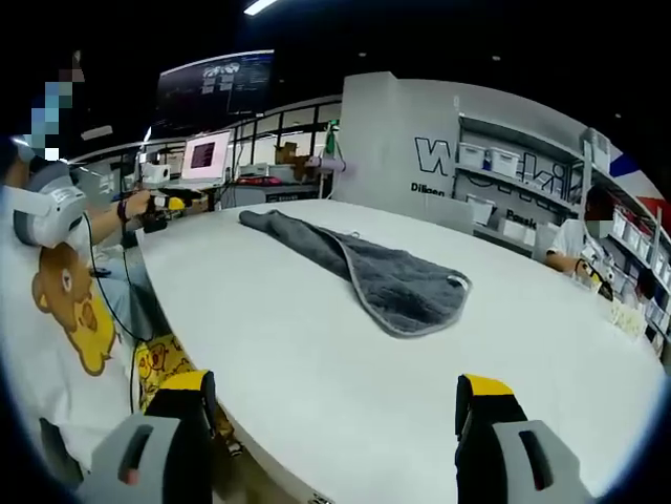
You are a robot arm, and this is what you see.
> Could you estimate how far the spot at (164, 166) is from the camera?
around 40.6 centimeters
> farther from camera: the spot at (255, 437) than the spot at (316, 240)? Write 1 for yes and 0 for no.
0
> Camera distance of the spot at (181, 203)?
around 41.4 centimeters
> I'd like the distance from the camera to the spot at (485, 395).
around 6.9 centimeters
